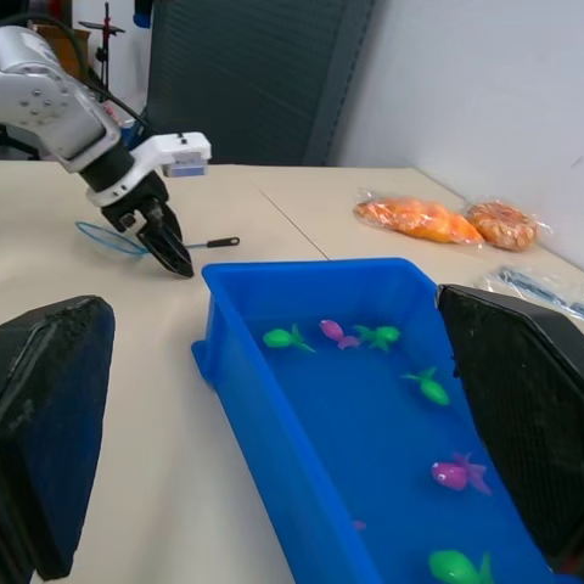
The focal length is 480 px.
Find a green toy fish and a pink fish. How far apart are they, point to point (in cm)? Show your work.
Green toy fish: pixel (450, 566), depth ~ 24.6 cm
Pink fish: pixel (329, 327), depth ~ 40.7 cm
Gap in the image plane ~ 11.8 cm
Depth gap = 40.7 - 24.6 = 16.1 cm
Total distance = sqrt(gap in the image plane**2 + depth gap**2) = sqrt(11.8**2 + 16.1**2) = 20.0 cm
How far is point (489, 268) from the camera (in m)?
0.62
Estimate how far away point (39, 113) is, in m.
0.35
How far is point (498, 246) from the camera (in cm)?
68.4
